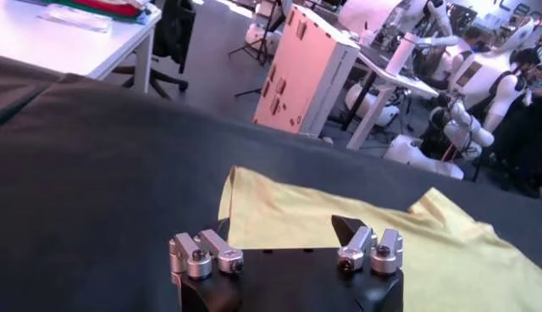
Could you estimate how far point x=163, y=294 is from the camera (metres)?
Answer:
roughly 0.252m
Depth to point x=410, y=31, please. Answer in metres.
Answer:
roughly 2.607m
What's the range from the camera to point x=487, y=107 (metres)?
Answer:
roughly 1.786m
How far is point x=517, y=217 from point x=197, y=115 (metres)?
Answer:
roughly 0.734m
In this photo, does point x=197, y=115 lie less than 0.3m from the point the shot was taken from?
Answer:
no
Seen from the camera, which is farther off, point x=517, y=217 or point x=133, y=190?
Answer:
point x=517, y=217
How far away from the viewer does point x=49, y=143 sit (metres)?
Answer:
roughly 0.334m
